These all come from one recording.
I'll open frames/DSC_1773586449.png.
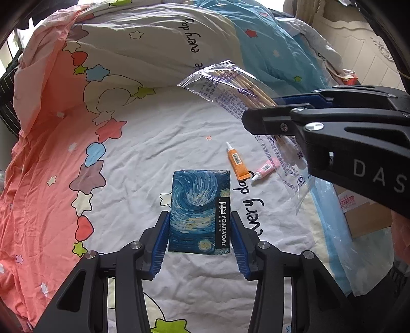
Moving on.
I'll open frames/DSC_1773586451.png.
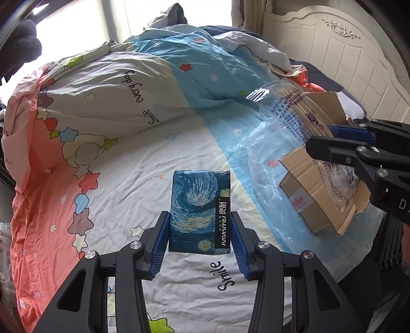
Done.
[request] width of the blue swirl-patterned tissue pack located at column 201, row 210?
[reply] 4.4 centimetres
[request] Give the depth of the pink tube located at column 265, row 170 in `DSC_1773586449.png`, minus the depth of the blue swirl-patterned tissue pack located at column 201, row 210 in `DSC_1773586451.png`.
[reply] 15.5 centimetres
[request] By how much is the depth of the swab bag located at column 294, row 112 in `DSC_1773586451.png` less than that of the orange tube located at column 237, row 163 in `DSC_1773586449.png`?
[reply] 17.1 centimetres
